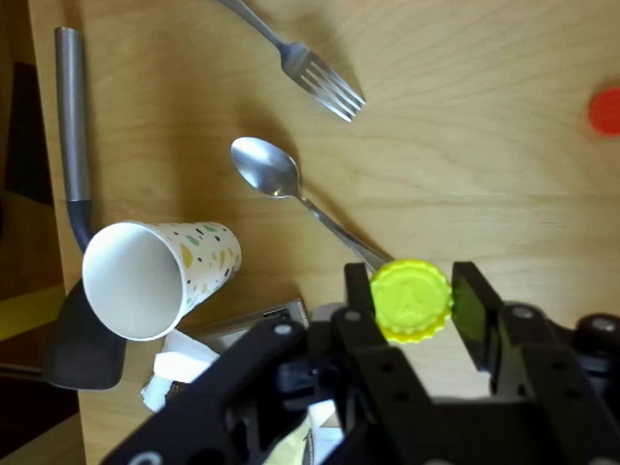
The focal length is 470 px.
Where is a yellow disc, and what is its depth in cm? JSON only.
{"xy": [409, 285], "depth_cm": 16.4}
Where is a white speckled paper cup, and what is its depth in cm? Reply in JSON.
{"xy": [156, 265], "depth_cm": 41.6}
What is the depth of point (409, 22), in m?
0.361
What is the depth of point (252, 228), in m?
0.427
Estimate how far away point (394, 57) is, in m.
0.368
